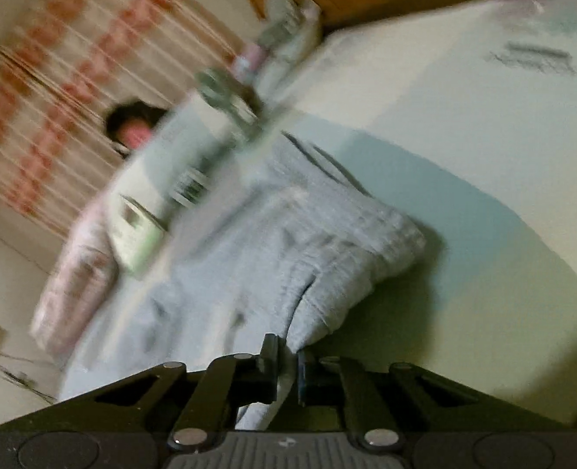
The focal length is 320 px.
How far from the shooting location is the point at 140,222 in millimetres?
880

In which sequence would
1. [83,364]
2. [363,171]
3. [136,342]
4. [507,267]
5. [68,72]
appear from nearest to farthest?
[507,267]
[363,171]
[136,342]
[83,364]
[68,72]

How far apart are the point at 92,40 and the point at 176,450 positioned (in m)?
2.85

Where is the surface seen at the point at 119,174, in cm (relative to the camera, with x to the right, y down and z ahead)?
(-59.4, -22.5, 102.8)

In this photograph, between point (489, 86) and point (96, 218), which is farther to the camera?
point (96, 218)

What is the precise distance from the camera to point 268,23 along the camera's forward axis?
903 mm

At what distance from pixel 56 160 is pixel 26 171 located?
347mm

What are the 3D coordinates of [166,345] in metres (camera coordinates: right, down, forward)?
(-0.137, 0.122, 0.330)

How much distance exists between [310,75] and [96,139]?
2204mm

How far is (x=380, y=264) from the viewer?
0.16 metres

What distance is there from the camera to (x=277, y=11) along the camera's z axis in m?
0.91

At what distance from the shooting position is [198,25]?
2041 mm

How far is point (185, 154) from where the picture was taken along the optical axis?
33.00 inches

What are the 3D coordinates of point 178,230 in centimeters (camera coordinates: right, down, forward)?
(-26.7, -1.3, 75.9)

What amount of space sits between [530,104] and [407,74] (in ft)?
0.69

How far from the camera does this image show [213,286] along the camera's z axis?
0.29 metres

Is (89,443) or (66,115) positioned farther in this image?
(66,115)

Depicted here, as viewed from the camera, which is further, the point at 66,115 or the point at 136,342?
the point at 66,115

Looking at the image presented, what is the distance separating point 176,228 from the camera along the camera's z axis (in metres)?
0.79

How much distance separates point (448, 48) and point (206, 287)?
1.270 ft

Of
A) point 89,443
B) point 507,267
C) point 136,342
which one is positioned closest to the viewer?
point 89,443

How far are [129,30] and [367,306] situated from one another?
271.0 cm

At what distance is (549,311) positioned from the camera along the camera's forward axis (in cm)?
10.4
